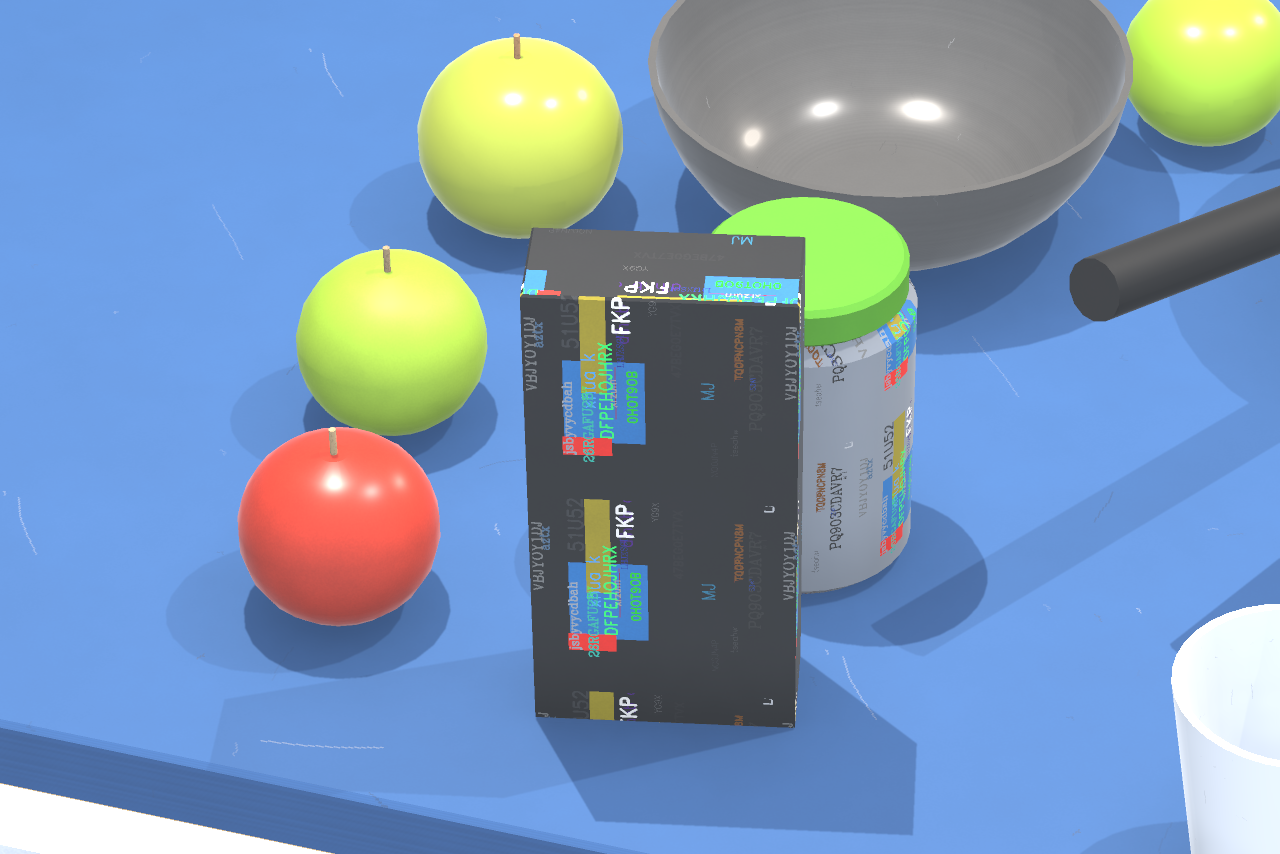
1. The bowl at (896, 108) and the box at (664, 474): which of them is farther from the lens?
the bowl
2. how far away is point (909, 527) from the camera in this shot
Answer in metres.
around 1.53 meters
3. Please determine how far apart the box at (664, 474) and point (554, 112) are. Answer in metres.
around 0.28 meters
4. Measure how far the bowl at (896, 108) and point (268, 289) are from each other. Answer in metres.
around 0.27 meters
